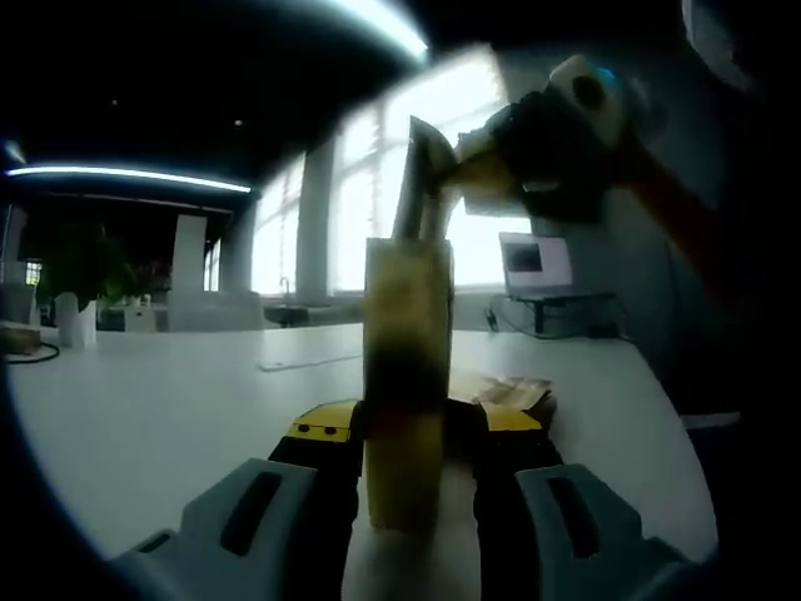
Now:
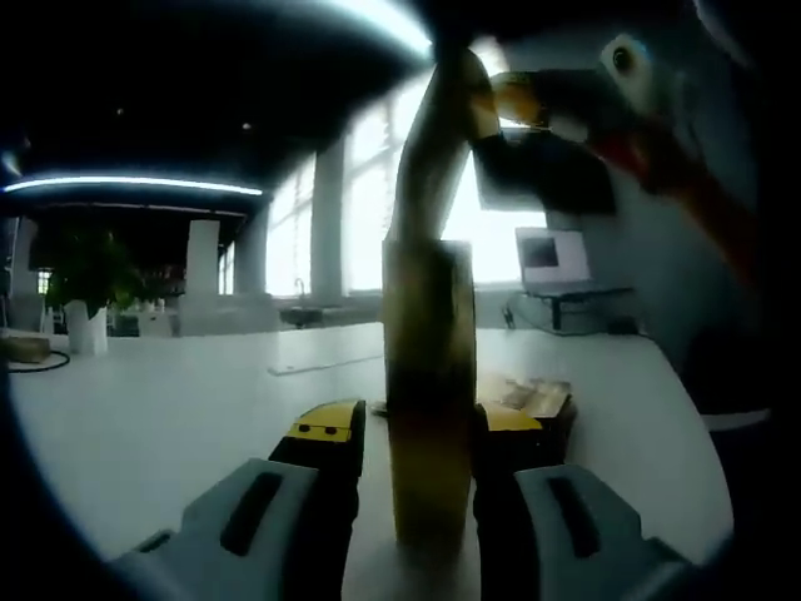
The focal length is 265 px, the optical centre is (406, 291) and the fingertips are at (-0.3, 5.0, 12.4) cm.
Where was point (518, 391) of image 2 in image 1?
[497, 387]
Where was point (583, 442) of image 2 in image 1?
[563, 436]
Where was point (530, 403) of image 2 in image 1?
[508, 398]
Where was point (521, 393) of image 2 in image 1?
[500, 389]
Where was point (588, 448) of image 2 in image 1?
[568, 442]
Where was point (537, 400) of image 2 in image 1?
[515, 395]
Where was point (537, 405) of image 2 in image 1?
[515, 399]
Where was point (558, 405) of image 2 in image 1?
[535, 399]
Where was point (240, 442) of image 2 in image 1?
[232, 435]
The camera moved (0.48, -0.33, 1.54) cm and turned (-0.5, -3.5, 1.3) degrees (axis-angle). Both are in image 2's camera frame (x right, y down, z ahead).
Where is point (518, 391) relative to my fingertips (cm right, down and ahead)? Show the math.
In image 1: (497, 387)
Lens distortion: too large to triangulate
Depth by eye ≈ 24.1 cm
Right of the camera ≈ 11.5 cm
Down from the camera ≈ 10.3 cm
From the fingertips = (right, down, depth) − fingertips = (11.5, 10.3, 24.1) − (-0.3, 5.0, 12.4) = (11.8, 5.3, 11.7) cm
Would closing now pinch that exact spot? no
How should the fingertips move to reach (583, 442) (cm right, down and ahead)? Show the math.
In image 1: (563, 436)
Lens distortion: too large to triangulate
Depth by eye ≈ 16.6 cm
Right of the camera ≈ 15.6 cm
Down from the camera ≈ 13.4 cm
From the fingertips = (right, down, depth) − fingertips = (15.6, 13.4, 16.6) − (-0.3, 5.0, 12.4) = (15.9, 8.4, 4.2) cm
Would closing now pinch that exact spot? no
